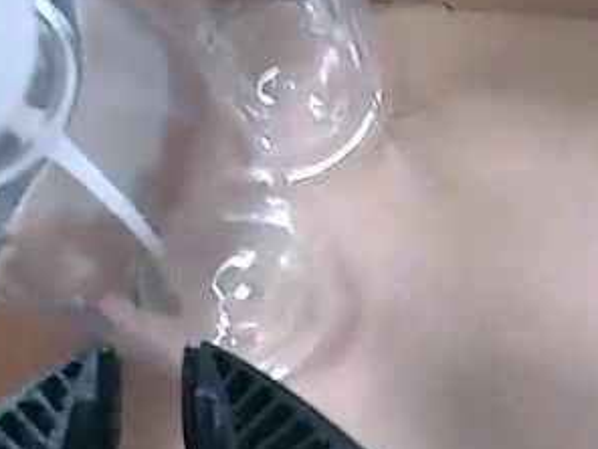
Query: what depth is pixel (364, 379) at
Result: 170 mm
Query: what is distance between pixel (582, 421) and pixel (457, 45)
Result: 73 mm
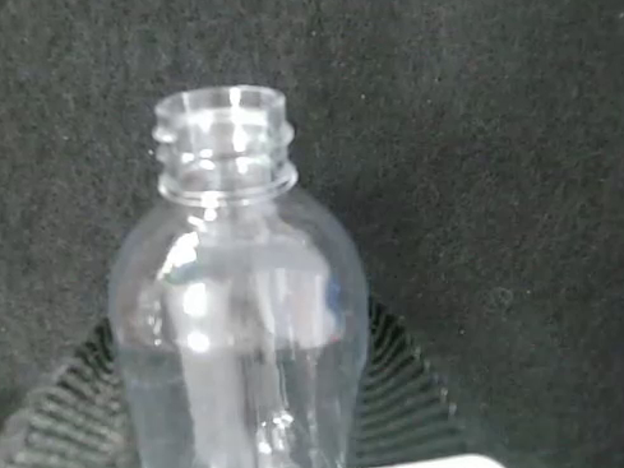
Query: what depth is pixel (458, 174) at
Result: 134 mm
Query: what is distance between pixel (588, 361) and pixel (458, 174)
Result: 56 mm
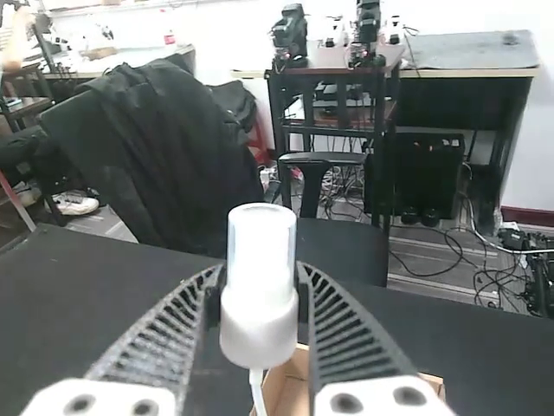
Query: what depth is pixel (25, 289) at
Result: 557 mm
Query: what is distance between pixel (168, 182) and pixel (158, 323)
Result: 794 mm
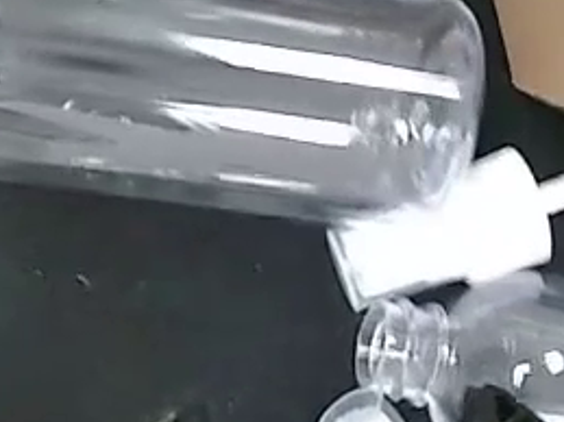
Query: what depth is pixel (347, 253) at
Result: 190 mm
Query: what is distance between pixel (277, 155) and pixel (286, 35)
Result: 20 mm
